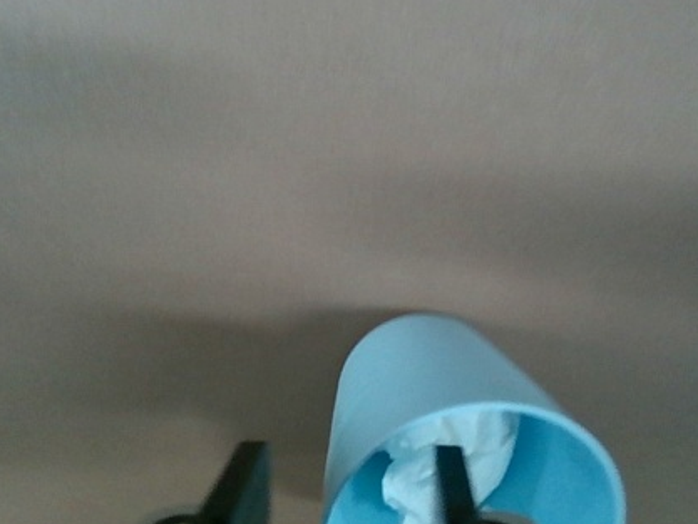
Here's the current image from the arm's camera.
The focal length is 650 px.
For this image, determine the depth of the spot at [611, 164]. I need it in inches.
8.3 in
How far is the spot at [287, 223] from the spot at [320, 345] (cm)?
4.4 cm
